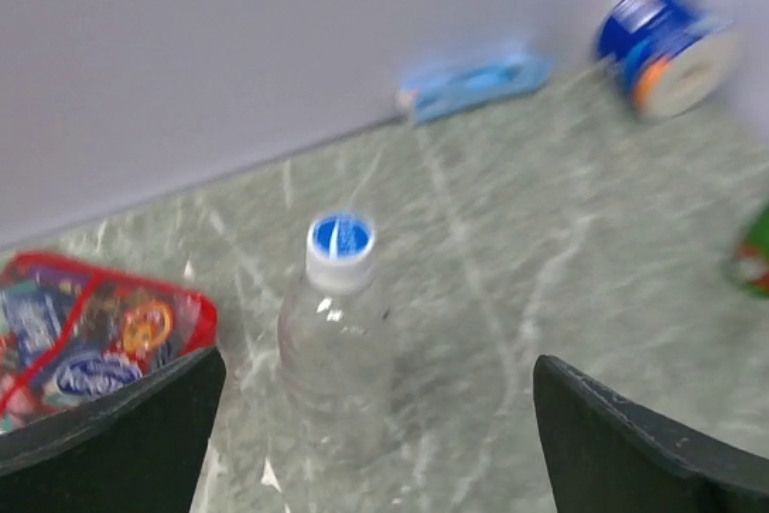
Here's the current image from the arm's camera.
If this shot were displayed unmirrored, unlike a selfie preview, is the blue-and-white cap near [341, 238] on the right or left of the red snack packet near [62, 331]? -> right
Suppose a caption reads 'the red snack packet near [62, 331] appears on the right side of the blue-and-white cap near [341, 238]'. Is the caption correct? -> no
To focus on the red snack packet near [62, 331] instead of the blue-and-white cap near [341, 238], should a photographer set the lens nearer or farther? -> farther
